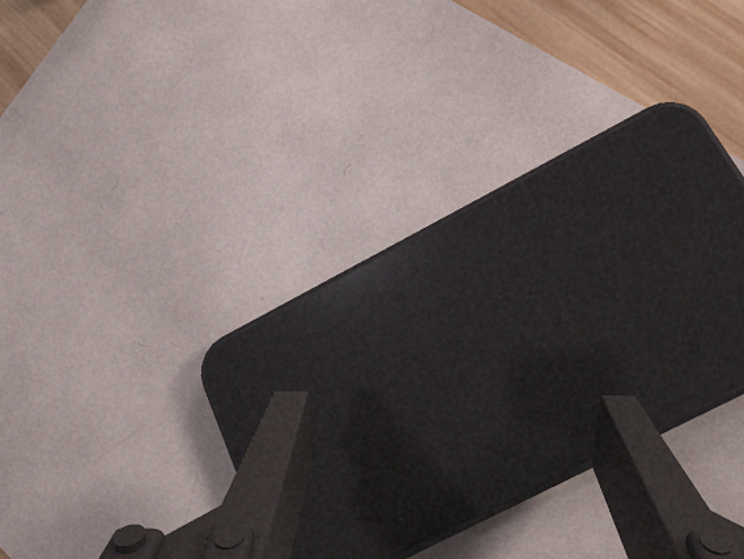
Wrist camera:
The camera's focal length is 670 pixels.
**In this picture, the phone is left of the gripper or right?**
right

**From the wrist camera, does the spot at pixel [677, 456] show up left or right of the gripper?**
That's right.

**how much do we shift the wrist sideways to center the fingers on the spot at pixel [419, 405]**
Approximately 0.8cm to the left.

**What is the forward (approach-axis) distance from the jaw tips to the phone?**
It's 2.3cm.

